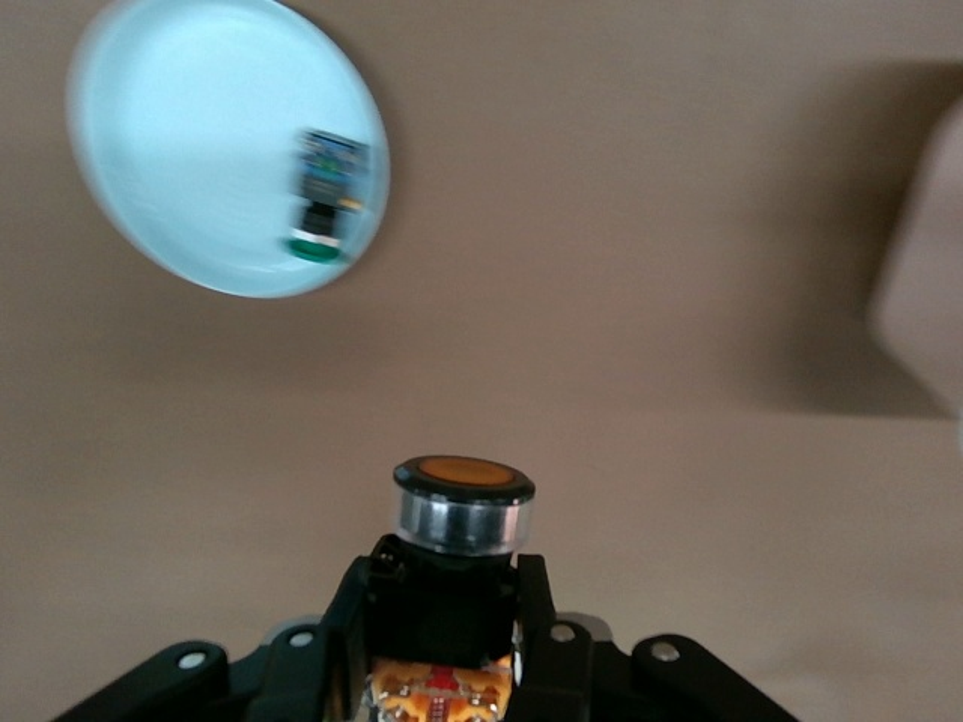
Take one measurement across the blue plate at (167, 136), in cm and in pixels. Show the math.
True span ≈ 20.6 cm
Edges: (72, 149), (387, 149)
Apparent span = 387 - 72 = 315 px
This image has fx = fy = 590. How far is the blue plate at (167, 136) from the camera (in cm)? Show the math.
Distance = focal length × true span / apparent span = 590 × 20.6 / 315 = 38.6 cm
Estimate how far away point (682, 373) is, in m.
0.454
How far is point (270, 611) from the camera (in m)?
0.572
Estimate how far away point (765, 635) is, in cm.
59.5
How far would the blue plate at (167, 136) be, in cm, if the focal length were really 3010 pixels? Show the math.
Distance = focal length × true span / apparent span = 3010 × 20.6 / 315 = 196.8 cm
